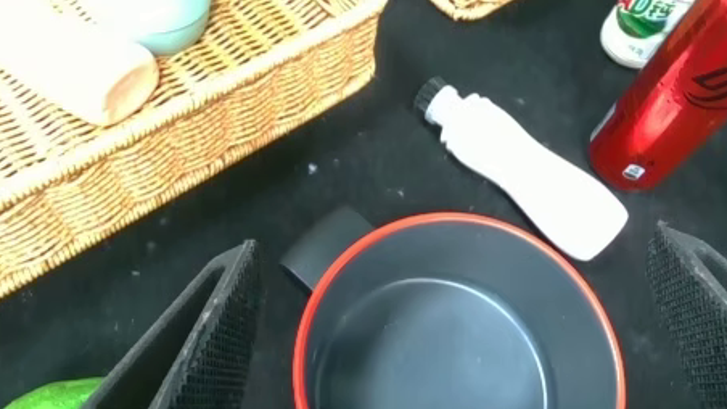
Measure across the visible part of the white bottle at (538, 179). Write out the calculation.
Real span ≈ 14.9 cm
Opposite edges: (429, 82), (610, 243)
Span in the image = √((610 − 429)² + (243 − 82)²) = 242 px
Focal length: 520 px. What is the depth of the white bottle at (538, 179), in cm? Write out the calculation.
Distance = focal length × real span / span in the image = 520 × 14.9 / 242 = 32.0 cm
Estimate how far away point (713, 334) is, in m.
0.096
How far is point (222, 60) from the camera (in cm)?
33.5
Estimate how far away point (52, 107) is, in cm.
29.9
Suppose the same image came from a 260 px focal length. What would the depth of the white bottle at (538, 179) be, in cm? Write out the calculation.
Distance = focal length × real span / span in the image = 260 × 14.9 / 242 = 16.0 cm
